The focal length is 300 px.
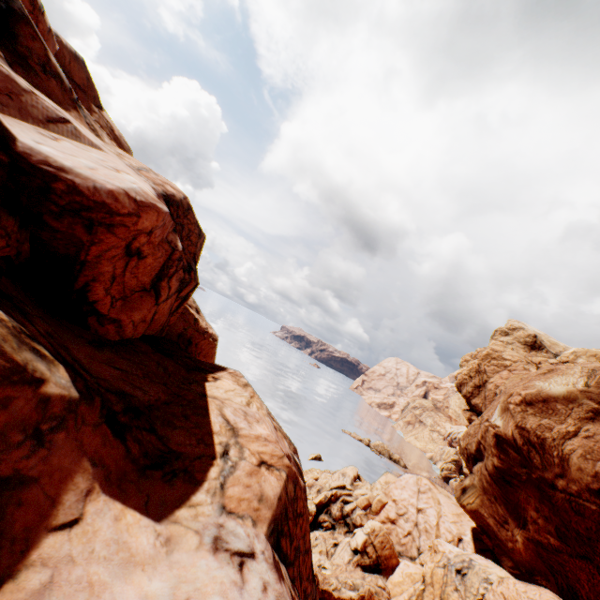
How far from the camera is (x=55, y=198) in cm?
869

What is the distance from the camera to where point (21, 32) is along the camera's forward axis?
1217 cm

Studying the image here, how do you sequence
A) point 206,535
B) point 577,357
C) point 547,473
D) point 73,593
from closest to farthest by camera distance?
1. point 73,593
2. point 206,535
3. point 547,473
4. point 577,357

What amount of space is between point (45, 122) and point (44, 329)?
8015 millimetres

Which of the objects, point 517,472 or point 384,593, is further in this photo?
point 384,593

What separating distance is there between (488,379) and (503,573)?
134 ft

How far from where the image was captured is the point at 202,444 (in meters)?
9.75

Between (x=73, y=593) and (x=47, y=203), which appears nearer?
(x=73, y=593)

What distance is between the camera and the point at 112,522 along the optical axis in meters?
6.36

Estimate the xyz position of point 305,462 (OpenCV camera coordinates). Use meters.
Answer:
(0.85, 26.75, 49.34)

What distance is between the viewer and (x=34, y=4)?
15.0 m

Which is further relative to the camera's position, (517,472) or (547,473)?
(517,472)

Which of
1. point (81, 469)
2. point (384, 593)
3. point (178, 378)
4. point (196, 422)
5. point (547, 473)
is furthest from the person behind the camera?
point (384, 593)

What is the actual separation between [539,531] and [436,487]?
14.0 meters

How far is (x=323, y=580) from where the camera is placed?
24.7 meters

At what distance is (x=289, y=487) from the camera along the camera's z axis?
10508 mm

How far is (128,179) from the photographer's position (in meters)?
10.8

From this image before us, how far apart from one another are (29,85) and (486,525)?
36.5 m

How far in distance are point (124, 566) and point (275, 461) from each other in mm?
5576

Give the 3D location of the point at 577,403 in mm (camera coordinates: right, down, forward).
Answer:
(16651, 6226, 18031)

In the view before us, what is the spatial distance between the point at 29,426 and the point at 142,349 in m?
6.98

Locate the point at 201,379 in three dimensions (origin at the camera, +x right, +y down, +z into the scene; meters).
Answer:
(-4.42, 3.54, 13.41)

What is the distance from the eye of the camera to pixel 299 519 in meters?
10.4
